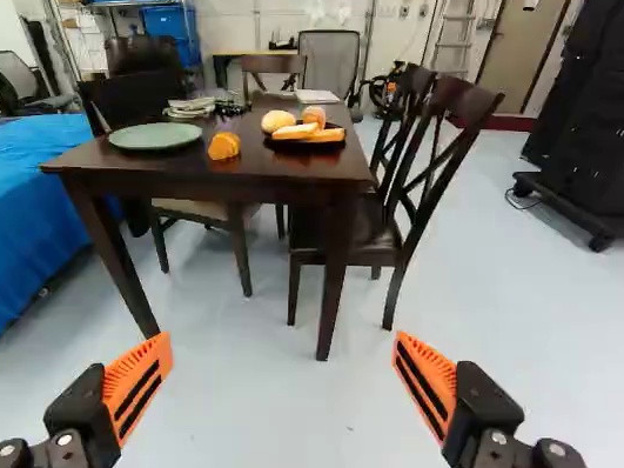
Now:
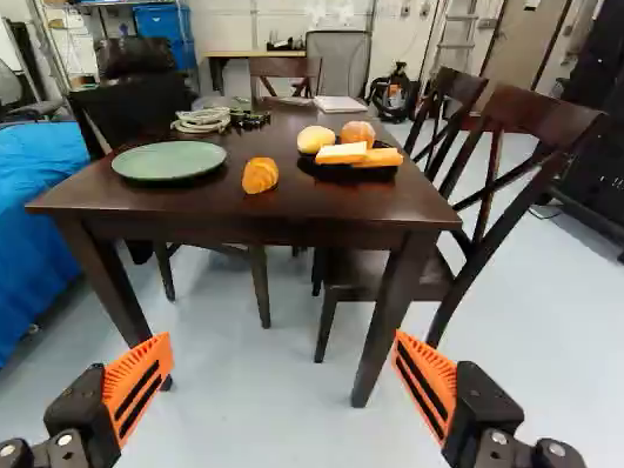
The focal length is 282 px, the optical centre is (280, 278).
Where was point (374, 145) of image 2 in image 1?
[325, 126]
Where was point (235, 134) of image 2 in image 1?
[219, 120]
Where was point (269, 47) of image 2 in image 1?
[271, 46]
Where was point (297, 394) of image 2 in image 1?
[269, 348]
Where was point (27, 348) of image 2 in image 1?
[39, 305]
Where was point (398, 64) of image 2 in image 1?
[397, 63]
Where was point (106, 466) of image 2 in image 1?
on the gripper
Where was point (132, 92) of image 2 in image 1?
[130, 81]
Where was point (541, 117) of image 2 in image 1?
[457, 99]
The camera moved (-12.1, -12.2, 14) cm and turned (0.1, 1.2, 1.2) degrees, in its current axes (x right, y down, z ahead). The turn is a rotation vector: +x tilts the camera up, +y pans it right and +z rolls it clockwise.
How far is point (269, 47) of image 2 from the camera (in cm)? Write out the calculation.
Same point in image 1: (271, 46)
Lens distortion: small
Corrected for the turn = (271, 46) rotated by (-0.1, -1.2, -1.2) degrees = (260, 47)
Shift in x = 260 - 269 = -9 px, too small to triangulate
Depth by eye ~ 349.8 cm
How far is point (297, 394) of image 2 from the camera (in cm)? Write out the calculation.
Same point in image 1: (269, 348)
Lens distortion: small
Corrected for the turn = (269, 348) rotated by (-0.1, -1.2, -1.2) degrees = (265, 349)
Shift in y = 349 - 394 = -45 px
Pixels from centre = 349 - 278 = 71 px
Depth = (focal length * move down - pixels from centre * move ahead) / shift = (282 * (-12.2) - 71 * 14) / (-45) = (-3440.4 - 994) / (-45) = -4434.4 / (-45) = 98.5 cm
